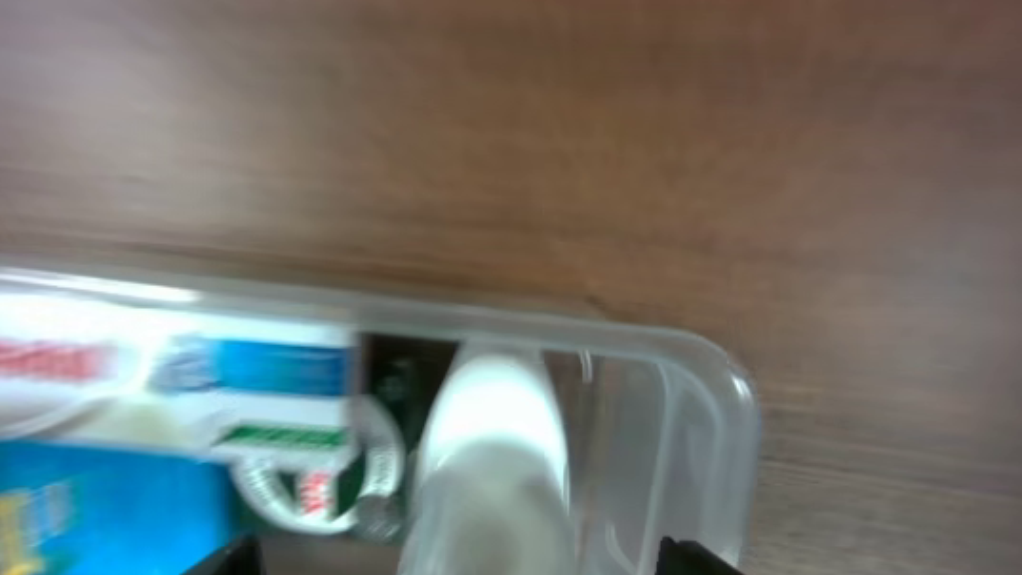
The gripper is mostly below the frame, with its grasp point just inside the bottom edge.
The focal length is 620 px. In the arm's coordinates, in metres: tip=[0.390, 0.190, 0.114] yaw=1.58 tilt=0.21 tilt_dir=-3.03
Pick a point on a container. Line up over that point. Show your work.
Container: pixel (659, 406)
Where the gripper would land: (487, 359)
Offset right in the picture ≈ 0.063 m
Offset up in the picture ≈ -0.018 m
Picture right, in the arm's axes = (cos(yaw), sin(yaw)) = (cos(1.58), sin(1.58)) = (-0.009, 1.000)
Picture up, in the arm's axes = (-sin(yaw), cos(yaw)) = (-1.000, -0.009)
Move = offset right × picture right + offset up × picture up = 0.063 × (-0.009, 1.000) + (-0.018) × (-1.000, -0.009) = (0.017, 0.063) m
Goal = tip + move = (0.390, 0.190) + (0.017, 0.063) = (0.407, 0.253) m
Length of the move = √(0.017² + 0.063²) = 0.065 m
Lined up before the move (within 0.02 m)? 0.065 ≥ 0.02, so no
